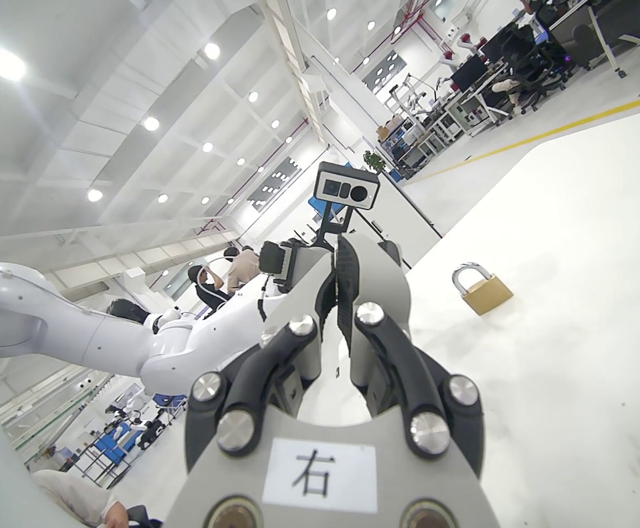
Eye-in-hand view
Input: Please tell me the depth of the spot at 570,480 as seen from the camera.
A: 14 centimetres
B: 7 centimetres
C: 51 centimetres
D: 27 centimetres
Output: A
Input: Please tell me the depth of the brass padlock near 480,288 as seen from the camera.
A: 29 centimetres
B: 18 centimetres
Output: A
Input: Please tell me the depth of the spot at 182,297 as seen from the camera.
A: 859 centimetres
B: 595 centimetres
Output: B
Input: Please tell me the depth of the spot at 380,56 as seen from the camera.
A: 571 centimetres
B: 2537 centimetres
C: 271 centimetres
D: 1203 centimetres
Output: A
